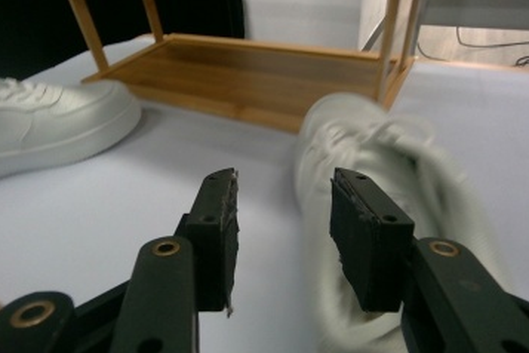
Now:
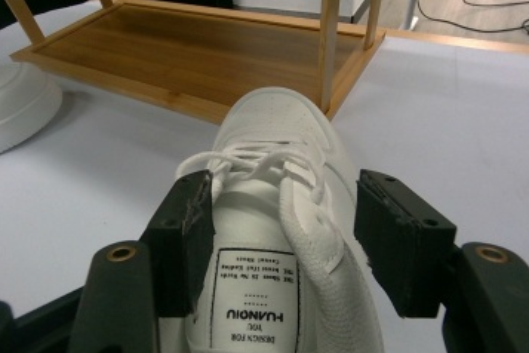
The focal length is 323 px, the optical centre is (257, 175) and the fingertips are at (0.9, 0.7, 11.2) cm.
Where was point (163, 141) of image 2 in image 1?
[237, 145]
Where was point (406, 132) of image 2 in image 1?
[448, 134]
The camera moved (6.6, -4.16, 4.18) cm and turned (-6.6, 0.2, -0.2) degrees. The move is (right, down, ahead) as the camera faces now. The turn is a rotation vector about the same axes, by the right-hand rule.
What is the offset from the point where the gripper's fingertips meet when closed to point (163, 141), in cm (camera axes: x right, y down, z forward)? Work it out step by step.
Same point in image 1: (237, 145)
Lens distortion: small
Without the rotation = (237, 145) rotated by (6.6, -0.2, 0.2) degrees = (236, 107)
Shift in x = 236 - 163 = 73 px
Pixels from centre = 236 - 257 = -21 px
Depth = (focal length * move right - pixels from centre * move ahead) / shift = (323 * 6.6 - (-21) * 4.18) / 73 = (2131.8 - (-87.78)) / 73 = 2219.58 / 73 = 30.4 cm
Right of the camera = (x - centre x) * depth / focal length = (163 - 257) * 30.4 / 323 = -8.8 cm
Down from the camera = (y - centre y) * depth / focal length = (141 - 175) * 30.4 / 323 = -3.2 cm
From the fingertips = (right, down, depth) - fingertips = (-8.8, -3.2, 30.4) - (0.9, 0.7, 11.2) = (-9.7, -3.9, 19.2) cm
Is that point where the fingertips would close? no
